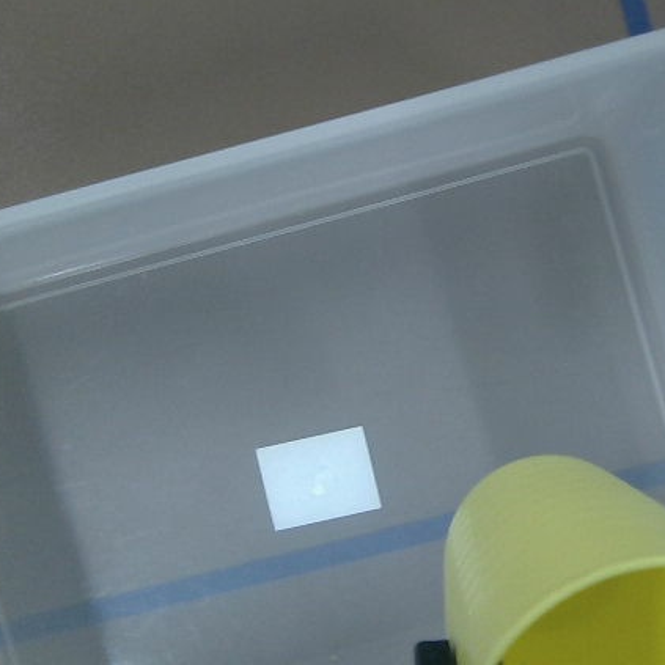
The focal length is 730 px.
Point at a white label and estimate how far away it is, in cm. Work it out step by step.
Location: (315, 480)
Edge pixels: (264, 491), (371, 466)
Span in the image = sqrt((371 - 264)^2 + (491 - 466)^2) = 110 px
Real span ≈ 4.6 cm
Depth = focal length * real span / span in the image = 730 * 4.6 / 110 = 30.5 cm
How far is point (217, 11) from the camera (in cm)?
30.0
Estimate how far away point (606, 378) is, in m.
0.304
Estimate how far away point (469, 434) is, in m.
0.304
